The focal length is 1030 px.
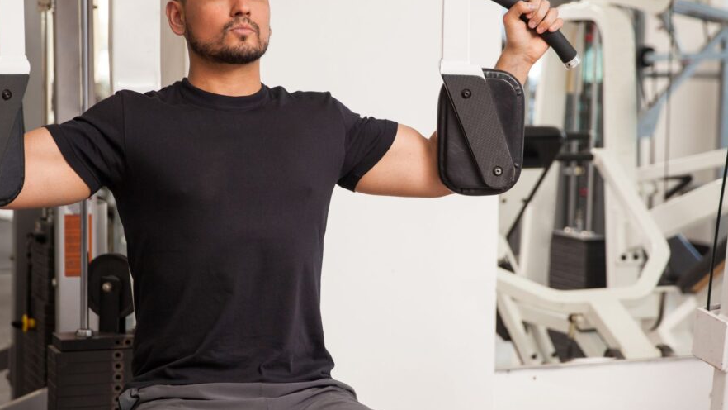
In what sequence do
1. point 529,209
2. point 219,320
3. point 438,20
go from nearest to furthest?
point 219,320
point 438,20
point 529,209

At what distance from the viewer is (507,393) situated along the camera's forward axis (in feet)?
8.62

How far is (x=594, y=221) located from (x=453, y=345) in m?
2.15

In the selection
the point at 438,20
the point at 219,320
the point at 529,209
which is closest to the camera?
the point at 219,320

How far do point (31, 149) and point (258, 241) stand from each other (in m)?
0.36

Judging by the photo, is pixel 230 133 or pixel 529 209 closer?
pixel 230 133

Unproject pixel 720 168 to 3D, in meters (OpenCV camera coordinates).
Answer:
(1.89, -0.19, 5.47)

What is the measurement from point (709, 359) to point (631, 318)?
1600 mm

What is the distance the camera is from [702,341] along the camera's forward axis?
6.53 ft

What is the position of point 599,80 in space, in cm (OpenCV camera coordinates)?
(109, -58, 480)

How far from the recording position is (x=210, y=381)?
5.15 feet

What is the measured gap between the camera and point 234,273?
156 centimetres

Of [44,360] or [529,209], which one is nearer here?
[44,360]

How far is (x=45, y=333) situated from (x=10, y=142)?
4.89 ft

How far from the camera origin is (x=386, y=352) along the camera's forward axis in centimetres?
244

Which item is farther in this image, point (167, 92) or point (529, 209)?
point (529, 209)

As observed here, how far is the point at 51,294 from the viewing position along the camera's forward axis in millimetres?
2745

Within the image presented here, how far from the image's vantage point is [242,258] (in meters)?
1.57

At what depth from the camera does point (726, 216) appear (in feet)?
15.0

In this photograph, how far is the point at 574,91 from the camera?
442 cm

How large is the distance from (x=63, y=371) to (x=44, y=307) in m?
0.66

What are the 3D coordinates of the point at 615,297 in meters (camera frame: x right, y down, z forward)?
(0.87, 0.32, 3.56)

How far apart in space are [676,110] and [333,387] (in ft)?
19.4
